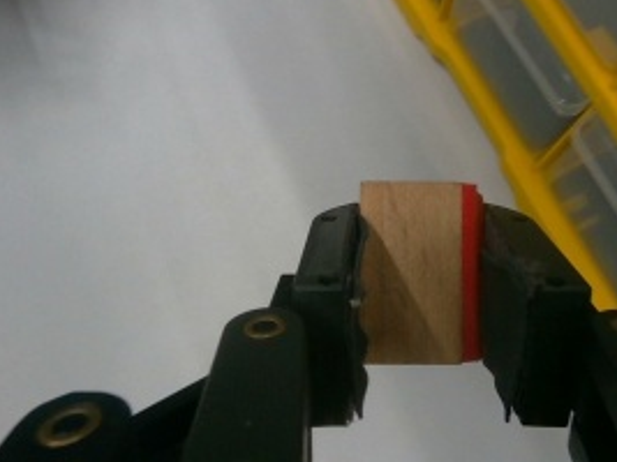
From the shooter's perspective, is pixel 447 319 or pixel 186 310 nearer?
pixel 447 319

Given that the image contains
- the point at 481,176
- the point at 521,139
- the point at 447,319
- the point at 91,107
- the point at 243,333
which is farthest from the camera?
the point at 91,107

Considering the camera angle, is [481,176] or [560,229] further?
[481,176]

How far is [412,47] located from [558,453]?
278mm

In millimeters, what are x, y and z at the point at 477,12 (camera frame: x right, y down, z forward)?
(99, -129, 282)

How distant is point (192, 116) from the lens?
0.346 m

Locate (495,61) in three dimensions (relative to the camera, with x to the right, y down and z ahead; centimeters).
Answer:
(11.1, -10.1, 28.4)

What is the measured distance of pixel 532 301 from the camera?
2.75 inches

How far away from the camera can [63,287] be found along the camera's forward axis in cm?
32.0

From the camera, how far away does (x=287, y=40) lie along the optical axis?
35.8 centimetres

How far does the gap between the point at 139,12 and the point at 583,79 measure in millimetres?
304

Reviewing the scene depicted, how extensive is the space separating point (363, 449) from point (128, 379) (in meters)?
0.140

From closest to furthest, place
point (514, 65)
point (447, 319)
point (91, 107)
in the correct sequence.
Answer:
point (447, 319)
point (514, 65)
point (91, 107)

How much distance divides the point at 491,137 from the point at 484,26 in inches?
2.74

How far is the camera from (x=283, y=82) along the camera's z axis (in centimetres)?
34.9

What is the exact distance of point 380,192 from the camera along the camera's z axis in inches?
3.77

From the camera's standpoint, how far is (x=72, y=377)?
30.5 cm

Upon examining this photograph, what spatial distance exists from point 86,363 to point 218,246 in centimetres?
9.9

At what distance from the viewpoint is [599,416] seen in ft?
0.214

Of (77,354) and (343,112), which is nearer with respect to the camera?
(77,354)

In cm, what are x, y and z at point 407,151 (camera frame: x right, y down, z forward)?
(6.7, -5.3, 32.9)

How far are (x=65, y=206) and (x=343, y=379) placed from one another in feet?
0.995

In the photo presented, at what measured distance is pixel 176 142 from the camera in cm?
34.1
